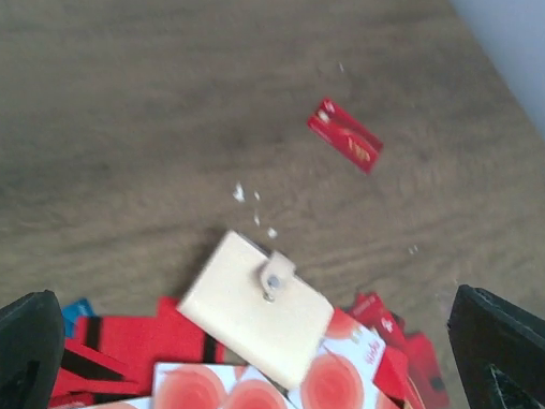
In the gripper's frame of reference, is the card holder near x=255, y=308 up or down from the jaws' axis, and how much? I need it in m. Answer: 0.160 m down
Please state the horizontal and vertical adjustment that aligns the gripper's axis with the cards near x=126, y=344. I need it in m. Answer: 0.089 m left / 0.163 m down
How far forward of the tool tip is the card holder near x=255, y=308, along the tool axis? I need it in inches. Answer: 6.6 in
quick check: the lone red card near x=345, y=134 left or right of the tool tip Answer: right
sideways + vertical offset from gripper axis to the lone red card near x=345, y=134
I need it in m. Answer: 0.100 m right / 0.095 m down
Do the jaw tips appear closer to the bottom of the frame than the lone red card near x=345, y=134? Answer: yes
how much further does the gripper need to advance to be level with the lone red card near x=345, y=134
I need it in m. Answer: 0.361 m
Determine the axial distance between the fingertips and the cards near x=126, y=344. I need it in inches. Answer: 5.4 in
